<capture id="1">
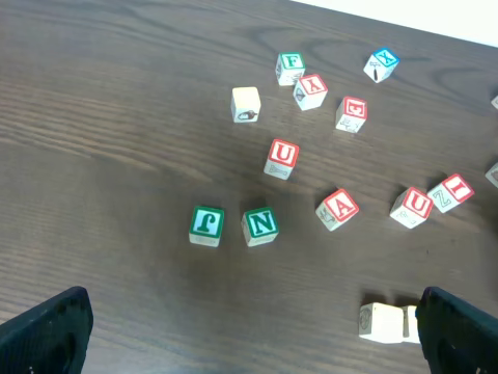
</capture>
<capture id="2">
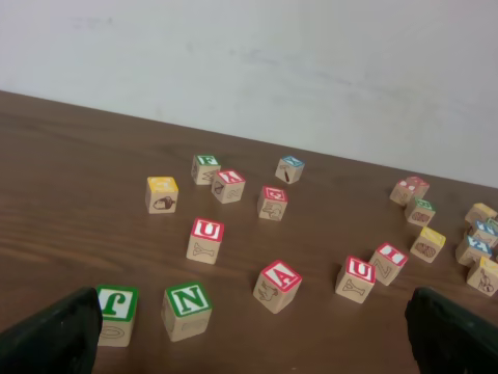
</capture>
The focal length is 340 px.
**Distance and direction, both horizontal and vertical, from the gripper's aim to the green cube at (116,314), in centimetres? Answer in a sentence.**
To face the green cube at (116,314) head-on, the hand should translate 9.3 cm to the left and 10.8 cm down.

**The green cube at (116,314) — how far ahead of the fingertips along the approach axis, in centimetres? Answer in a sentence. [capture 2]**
Projected onto the approach axis, the distance from the fingertips to the green cube at (116,314) comes to 9.9 cm.

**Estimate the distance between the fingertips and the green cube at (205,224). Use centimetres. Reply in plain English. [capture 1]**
Straight-line range from the fingertips to the green cube at (205,224): 23.8 cm.

